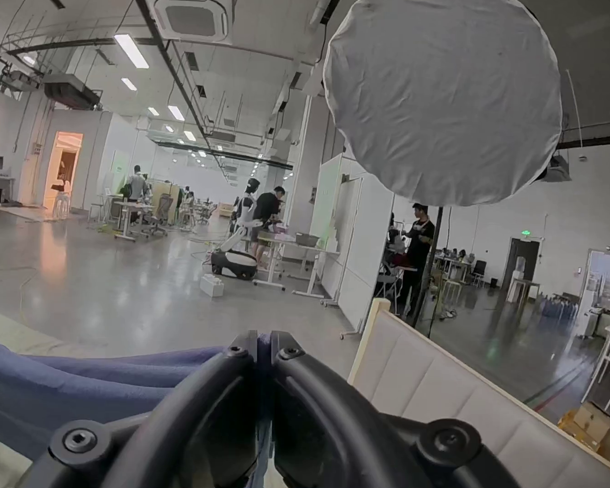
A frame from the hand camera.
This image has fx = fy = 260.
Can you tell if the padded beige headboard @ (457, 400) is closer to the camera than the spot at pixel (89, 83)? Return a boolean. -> True
